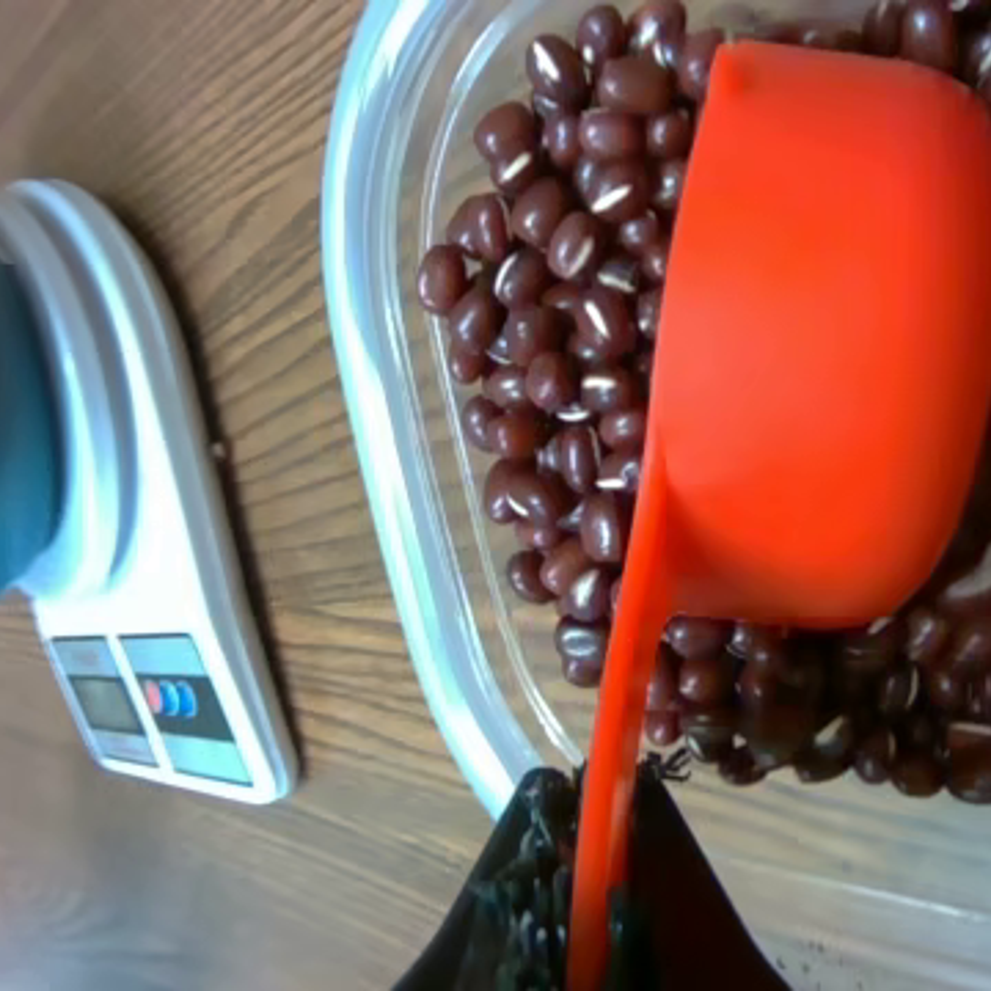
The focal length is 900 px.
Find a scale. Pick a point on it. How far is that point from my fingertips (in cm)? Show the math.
Where the fingertips would meet: at (612, 820), depth ≈ 9.5 cm
Scale: at (136, 579), depth ≈ 29.5 cm
Ahead = object depth - fingertip depth = 29.5 - 9.5 = 20.0 cm
Right of the fingertips ≈ -15.8 cm
Down from the fingertips ≈ -0.6 cm
Total distance = sqrt(ahead^2 + right^2 + down^2) = sqrt(20.0^2 + (-15.8)^2 + (-0.6)^2) = 25.5 cm
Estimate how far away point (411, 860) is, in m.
0.263
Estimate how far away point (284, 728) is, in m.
0.289
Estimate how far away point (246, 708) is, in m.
0.277
